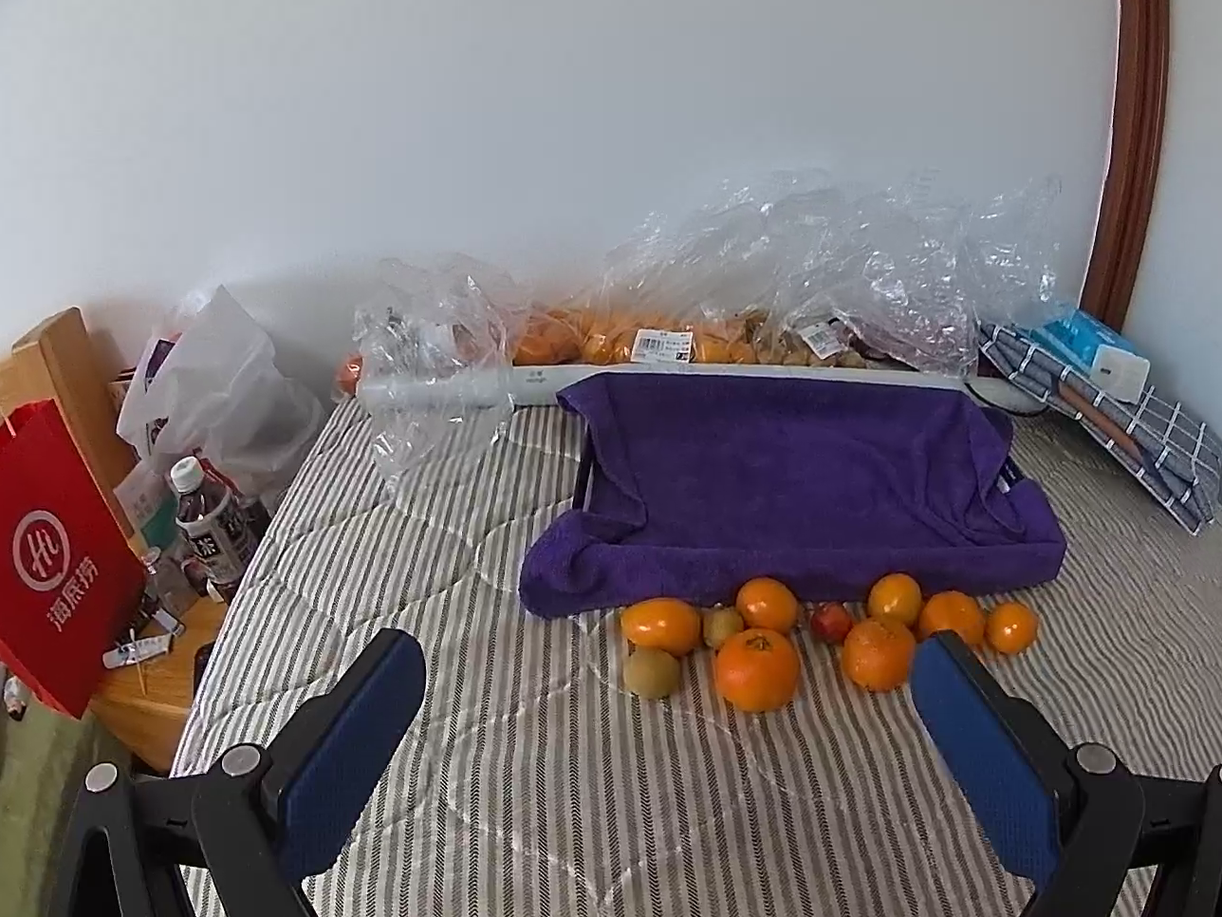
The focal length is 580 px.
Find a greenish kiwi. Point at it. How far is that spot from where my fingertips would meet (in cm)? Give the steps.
Where the fingertips would meet: pixel (668, 616), depth ≈ 13.1 cm
Greenish kiwi: pixel (652, 673), depth ≈ 28.1 cm
Ahead = object depth - fingertip depth = 28.1 - 13.1 = 15.0 cm
Right of the fingertips ≈ -0.8 cm
Down from the fingertips ≈ 7.1 cm
Total distance = √(ahead² + right² + down²) = √(15.0² + (-0.8)² + 7.1²) = 16.6 cm
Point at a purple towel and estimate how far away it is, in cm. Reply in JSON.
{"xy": [804, 474], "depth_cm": 43.1}
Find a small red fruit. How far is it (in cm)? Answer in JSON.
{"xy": [832, 621], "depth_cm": 30.4}
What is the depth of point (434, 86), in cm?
46.3
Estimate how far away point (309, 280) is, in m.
0.554
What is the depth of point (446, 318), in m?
0.444
